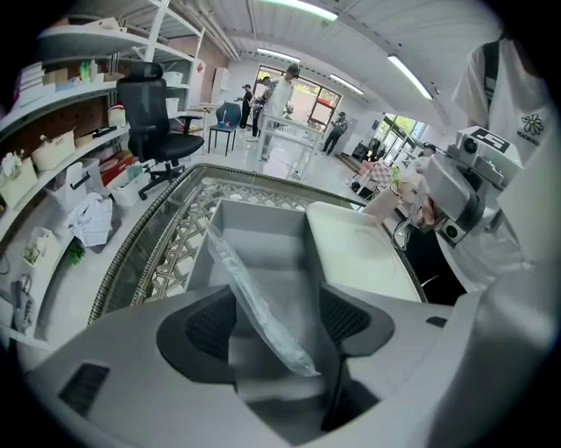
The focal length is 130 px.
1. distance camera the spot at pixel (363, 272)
~5.1 in
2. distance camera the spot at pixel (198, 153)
~69.3 in
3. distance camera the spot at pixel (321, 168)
~113.6 in
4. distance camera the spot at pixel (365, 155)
~173.2 in
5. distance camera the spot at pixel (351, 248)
~5.9 in
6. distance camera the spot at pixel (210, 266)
~5.7 in
